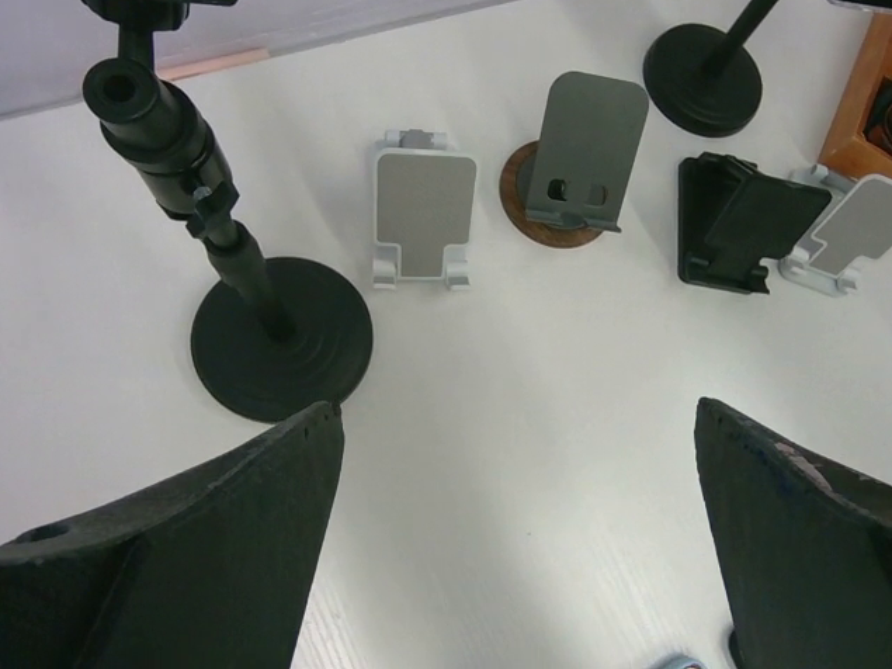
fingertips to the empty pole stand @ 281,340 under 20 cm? No
